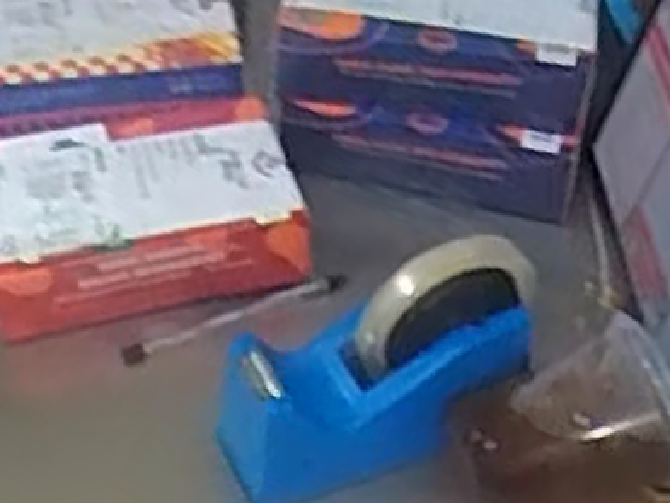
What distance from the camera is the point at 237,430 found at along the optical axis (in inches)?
25.36

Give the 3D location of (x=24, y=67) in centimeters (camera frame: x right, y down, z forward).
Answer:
(-18.5, -11.0, 76.8)

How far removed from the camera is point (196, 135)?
74.2cm

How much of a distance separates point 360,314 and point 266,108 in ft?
0.59

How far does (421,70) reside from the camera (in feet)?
2.43

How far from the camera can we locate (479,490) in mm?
644

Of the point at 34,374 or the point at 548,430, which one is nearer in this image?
the point at 548,430

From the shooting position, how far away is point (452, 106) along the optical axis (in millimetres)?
752

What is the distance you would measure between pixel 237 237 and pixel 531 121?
183 millimetres

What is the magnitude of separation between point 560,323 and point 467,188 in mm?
97

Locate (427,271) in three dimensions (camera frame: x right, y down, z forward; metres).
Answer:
(0.044, 0.010, 0.638)

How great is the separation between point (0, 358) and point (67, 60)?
0.18 metres

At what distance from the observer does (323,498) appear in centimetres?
67.5

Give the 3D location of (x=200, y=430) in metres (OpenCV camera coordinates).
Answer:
(-0.073, 0.098, 0.707)

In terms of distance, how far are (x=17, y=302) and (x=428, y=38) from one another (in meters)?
0.27

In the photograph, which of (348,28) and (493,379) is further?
(348,28)

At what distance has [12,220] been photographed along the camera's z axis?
2.286 feet

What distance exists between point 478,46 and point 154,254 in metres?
0.21

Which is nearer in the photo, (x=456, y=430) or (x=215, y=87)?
(x=456, y=430)

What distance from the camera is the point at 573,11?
749 mm

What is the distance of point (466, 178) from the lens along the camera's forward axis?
0.78 m
